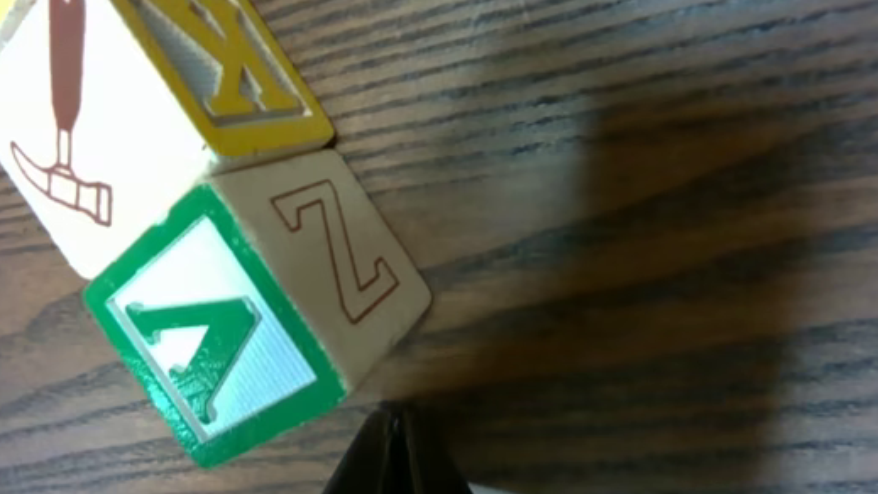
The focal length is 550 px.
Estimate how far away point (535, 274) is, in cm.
8.3
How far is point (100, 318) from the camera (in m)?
0.078
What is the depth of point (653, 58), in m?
0.070
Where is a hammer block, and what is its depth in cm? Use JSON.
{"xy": [142, 93], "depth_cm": 6.4}
